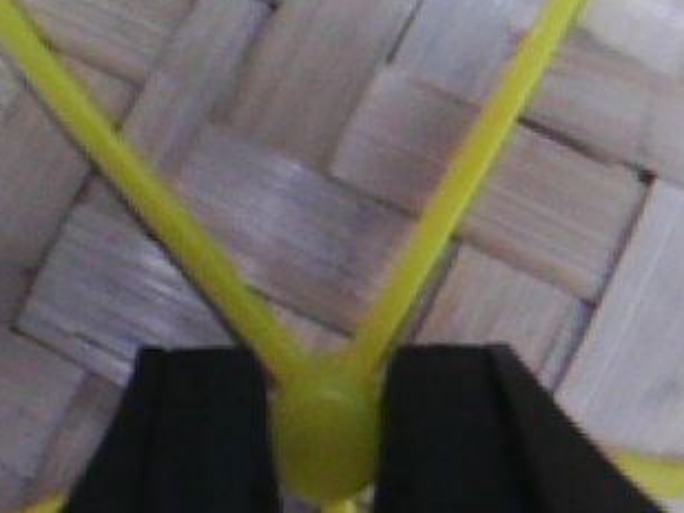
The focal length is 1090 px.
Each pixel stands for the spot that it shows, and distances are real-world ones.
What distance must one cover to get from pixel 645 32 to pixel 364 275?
0.045 meters

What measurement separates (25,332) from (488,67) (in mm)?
64

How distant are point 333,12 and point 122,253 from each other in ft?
0.127

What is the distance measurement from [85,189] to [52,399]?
25 mm

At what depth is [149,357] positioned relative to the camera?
0.362 feet

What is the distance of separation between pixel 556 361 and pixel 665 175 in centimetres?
2.5

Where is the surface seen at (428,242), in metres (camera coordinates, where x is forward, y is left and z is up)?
(0.129, -0.010, 0.002)

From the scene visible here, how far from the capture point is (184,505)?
0.092 m

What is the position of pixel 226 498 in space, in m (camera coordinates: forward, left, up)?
(0.093, 0.010, -0.020)

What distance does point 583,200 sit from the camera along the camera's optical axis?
12.9 cm

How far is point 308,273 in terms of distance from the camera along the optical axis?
0.423ft

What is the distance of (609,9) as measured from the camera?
130mm

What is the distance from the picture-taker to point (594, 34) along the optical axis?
130mm

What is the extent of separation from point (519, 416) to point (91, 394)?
0.055m

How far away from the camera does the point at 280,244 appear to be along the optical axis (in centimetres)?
13.0

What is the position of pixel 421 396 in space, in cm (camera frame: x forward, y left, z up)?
(11.0, -0.8, -1.4)

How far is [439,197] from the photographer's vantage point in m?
0.128

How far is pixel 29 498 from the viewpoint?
131 millimetres
